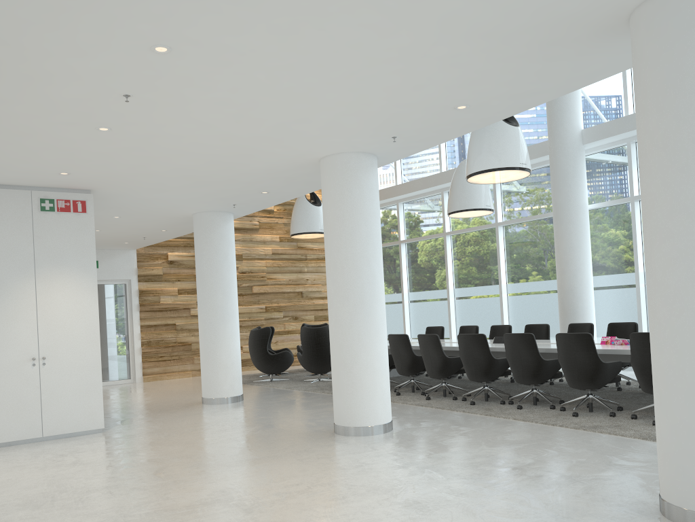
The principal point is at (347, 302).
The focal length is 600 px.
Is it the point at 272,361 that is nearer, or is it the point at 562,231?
the point at 562,231

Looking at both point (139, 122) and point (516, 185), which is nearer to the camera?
point (139, 122)

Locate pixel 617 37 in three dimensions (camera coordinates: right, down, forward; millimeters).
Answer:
(1827, -1792, 4075)

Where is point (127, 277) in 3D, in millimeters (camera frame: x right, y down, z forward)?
(-5083, -580, 13934)

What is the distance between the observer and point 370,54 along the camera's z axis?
4.11m

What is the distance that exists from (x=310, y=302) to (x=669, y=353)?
527 inches

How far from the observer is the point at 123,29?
11.7ft

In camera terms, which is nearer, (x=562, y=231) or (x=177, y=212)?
(x=177, y=212)

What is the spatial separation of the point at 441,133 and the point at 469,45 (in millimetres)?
2032

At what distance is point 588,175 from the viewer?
1202cm

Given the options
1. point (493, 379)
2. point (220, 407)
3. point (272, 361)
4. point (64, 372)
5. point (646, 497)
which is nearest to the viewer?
point (646, 497)

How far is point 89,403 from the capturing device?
758cm

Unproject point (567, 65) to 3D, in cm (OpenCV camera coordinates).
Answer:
(165, -177, 451)

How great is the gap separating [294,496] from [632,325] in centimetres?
654

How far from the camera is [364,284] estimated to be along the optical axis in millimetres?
6580

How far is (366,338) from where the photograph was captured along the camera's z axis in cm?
657

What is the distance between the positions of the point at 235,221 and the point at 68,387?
863 cm

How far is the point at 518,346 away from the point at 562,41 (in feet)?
14.0

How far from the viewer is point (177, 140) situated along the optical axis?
5.82 meters

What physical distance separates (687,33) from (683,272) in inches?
53.1

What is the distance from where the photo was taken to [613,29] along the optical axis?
395 cm

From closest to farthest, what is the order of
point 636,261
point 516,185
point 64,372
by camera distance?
point 64,372 < point 636,261 < point 516,185

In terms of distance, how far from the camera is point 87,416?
7563 millimetres
